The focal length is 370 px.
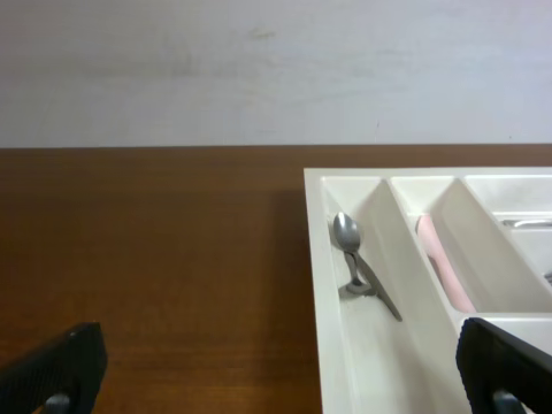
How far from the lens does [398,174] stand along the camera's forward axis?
41.7cm

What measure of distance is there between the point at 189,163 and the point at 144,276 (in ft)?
0.81

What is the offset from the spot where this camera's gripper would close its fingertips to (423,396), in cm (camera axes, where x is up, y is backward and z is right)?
(-9.5, -15.5, 10.0)

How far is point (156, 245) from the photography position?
40.0 centimetres

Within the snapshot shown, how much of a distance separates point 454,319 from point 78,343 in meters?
0.24

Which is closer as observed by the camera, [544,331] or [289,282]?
[544,331]

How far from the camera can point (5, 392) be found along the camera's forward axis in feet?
0.21

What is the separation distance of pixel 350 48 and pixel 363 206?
0.827ft

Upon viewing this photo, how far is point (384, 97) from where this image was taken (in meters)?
0.57

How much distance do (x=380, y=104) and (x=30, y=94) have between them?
545mm

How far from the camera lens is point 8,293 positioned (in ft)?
1.13

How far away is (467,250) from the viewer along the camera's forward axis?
368 mm

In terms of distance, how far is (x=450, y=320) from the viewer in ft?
0.82

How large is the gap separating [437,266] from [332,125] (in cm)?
31.0

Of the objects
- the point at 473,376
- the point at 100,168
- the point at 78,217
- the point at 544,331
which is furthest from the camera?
the point at 100,168

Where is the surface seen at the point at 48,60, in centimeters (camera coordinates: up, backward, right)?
(21.9, -56.0, -33.9)

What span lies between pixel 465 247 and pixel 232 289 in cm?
23.6

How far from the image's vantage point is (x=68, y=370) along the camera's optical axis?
8.1 centimetres

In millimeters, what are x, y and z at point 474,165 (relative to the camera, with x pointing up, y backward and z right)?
(61, -536, 289)

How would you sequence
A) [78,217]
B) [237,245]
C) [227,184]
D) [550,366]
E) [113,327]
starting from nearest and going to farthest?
[550,366] < [113,327] < [237,245] < [78,217] < [227,184]

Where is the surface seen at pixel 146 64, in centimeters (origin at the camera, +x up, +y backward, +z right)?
(21.1, -55.8, -19.2)

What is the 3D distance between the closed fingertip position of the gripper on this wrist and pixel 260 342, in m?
0.21

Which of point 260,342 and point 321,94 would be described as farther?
point 321,94

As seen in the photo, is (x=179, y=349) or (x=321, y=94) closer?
(x=179, y=349)

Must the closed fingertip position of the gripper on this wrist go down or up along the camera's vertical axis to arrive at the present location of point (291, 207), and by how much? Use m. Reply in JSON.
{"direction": "up", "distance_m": 0.033}

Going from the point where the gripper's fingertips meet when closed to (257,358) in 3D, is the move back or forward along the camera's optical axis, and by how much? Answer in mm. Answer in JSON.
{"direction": "forward", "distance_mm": 185}

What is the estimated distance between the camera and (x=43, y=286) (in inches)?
13.88
